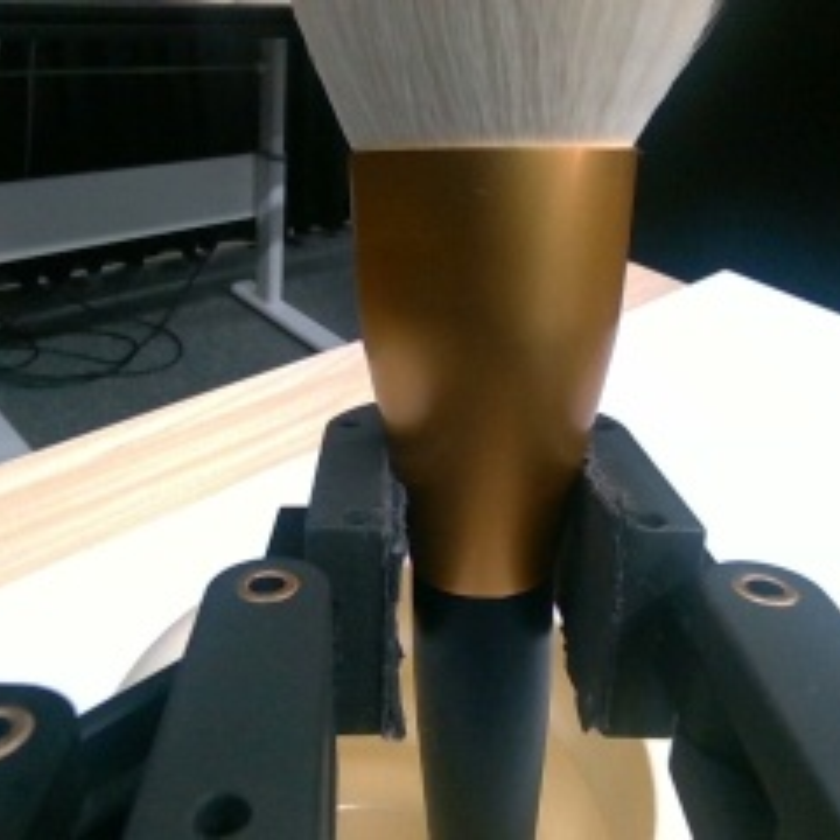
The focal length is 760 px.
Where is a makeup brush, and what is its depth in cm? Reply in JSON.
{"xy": [498, 96], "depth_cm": 6.7}
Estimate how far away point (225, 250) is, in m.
2.23
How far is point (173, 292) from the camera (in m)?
2.06
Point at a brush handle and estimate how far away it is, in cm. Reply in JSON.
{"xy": [481, 638], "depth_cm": 9.3}
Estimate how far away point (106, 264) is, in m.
2.05
